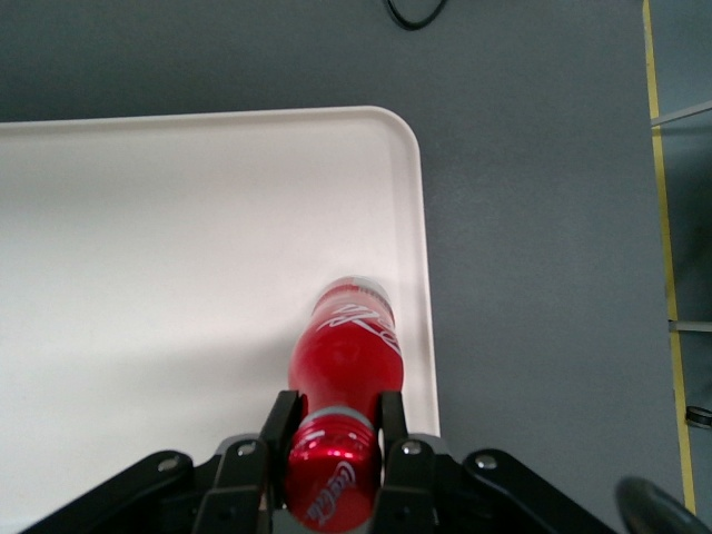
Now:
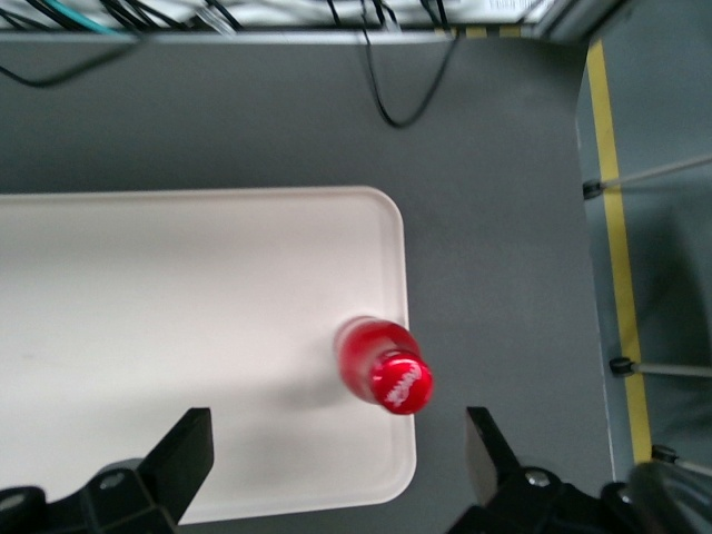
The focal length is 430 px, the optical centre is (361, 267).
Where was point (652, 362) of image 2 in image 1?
[690, 319]
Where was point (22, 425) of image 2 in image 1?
out of view
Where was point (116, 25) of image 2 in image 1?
out of view
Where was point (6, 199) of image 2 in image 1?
out of view
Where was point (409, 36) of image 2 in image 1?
out of view
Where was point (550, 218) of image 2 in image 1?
[608, 141]
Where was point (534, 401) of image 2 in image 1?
[587, 371]
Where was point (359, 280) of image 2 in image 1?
[366, 226]
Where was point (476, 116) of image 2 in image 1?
[513, 9]
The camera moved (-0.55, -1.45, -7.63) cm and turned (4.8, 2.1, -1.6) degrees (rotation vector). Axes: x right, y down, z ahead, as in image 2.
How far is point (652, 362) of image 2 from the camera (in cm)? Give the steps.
Same point in image 1: (690, 319)
Lens distortion: small
With the camera's turn undone = (690, 319) rotated by (-4.8, -2.1, 1.6) degrees = (668, 363)
Parallax in x = 668 - 652 = 16 px
Pixels from centre = 668 - 361 = 307 px
Depth = (focal length · move right - pixels from centre · move ahead) / parallax = (430 · (-0.55) - 307 · (-7.63)) / 16 = (-236.5 - (-2342.41)) / 16 = 2105.91 / 16 = 131.6 cm
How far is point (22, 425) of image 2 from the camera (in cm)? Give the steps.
Same point in image 1: out of view, so can't triangulate
Estimated depth ≈ 33.6 cm
